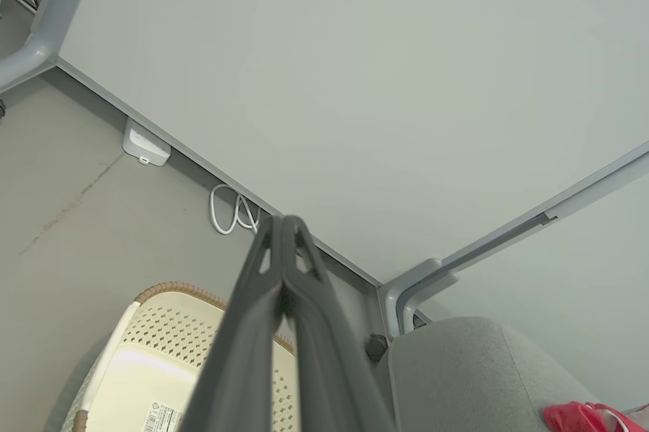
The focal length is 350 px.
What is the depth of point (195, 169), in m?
0.841
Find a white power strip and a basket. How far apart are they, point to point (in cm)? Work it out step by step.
White power strip: pixel (142, 144), depth ~ 72.7 cm
Basket: pixel (120, 428), depth ~ 43.0 cm
Difference across the image ~ 41.1 cm
Depth difference = 72.7 - 43.0 = 29.7 cm
Distance = sqrt(difference across the image**2 + depth difference**2) = sqrt(41.1**2 + 29.7**2) = 50.7 cm
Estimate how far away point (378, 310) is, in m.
1.020
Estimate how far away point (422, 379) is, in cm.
62.5
